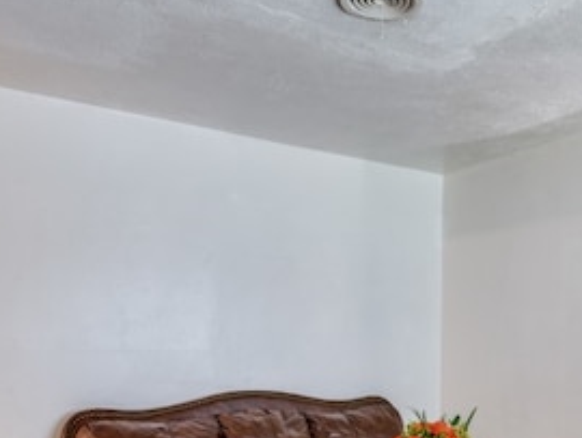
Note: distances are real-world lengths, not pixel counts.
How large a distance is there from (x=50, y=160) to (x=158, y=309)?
873 millimetres

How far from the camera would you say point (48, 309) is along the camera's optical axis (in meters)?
3.34

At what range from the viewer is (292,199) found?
4.01 metres

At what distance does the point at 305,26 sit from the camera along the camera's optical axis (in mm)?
2466

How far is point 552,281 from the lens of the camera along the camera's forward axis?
3.46 m

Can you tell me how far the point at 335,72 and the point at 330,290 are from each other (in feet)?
5.20

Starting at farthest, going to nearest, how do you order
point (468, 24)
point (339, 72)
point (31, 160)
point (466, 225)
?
point (466, 225) → point (31, 160) → point (339, 72) → point (468, 24)

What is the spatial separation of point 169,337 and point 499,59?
7.09 ft

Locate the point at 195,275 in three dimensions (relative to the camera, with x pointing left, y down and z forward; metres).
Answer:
(0.50, 0.32, 3.68)

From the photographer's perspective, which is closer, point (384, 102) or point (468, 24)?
point (468, 24)

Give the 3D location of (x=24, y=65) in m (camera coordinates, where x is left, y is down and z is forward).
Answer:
(1.07, -0.60, 3.07)

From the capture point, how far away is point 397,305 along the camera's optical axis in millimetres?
4241

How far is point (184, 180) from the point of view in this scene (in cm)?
373

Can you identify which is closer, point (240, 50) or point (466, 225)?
point (240, 50)

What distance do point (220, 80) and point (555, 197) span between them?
1.88 m

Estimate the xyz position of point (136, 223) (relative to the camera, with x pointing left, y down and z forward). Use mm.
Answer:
(770, 49, 3584)

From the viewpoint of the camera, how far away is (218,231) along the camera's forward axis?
3.77 m

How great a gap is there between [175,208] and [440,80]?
159 cm

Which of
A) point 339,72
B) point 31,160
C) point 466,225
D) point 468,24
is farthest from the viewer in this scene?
point 466,225

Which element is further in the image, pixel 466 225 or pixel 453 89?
pixel 466 225

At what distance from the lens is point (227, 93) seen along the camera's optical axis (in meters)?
3.22

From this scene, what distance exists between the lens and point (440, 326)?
4.34 meters

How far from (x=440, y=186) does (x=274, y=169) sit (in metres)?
1.24
